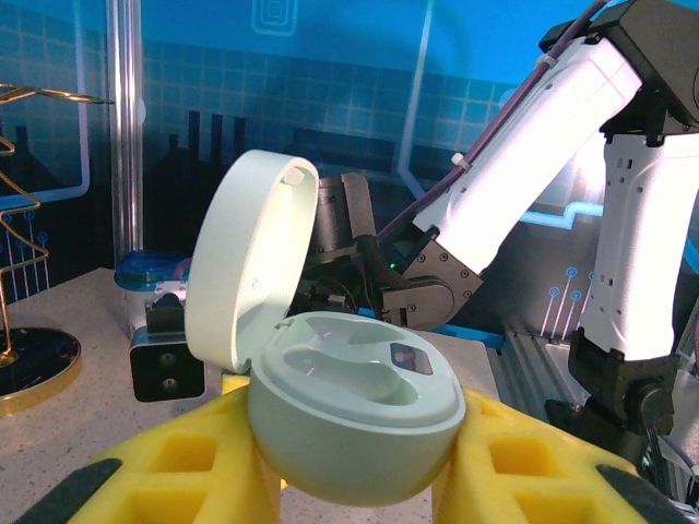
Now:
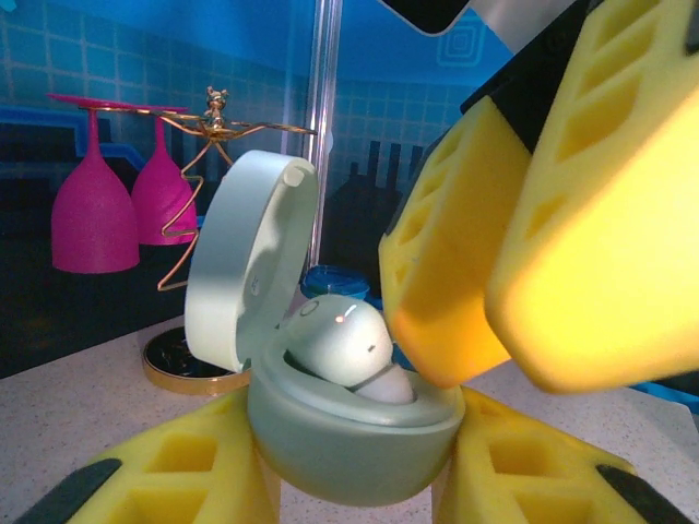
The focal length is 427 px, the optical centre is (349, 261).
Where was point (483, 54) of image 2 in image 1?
[298, 24]
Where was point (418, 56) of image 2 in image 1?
[233, 20]
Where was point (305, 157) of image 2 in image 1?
[113, 128]
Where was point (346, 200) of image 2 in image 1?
[168, 175]
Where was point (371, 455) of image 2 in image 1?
moved
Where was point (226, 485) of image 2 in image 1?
on the gripper
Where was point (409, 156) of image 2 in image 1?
[231, 128]
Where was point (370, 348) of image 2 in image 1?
moved
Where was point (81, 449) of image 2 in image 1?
out of view
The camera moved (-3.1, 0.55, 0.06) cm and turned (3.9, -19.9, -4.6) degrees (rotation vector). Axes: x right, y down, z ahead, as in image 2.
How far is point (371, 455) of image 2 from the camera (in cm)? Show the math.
In image 1: it moved, so can't triangulate
Depth ≈ 6.1 cm
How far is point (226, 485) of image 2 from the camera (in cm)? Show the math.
In image 1: it moves with the camera, so can't triangulate
Depth ≈ 5.6 cm
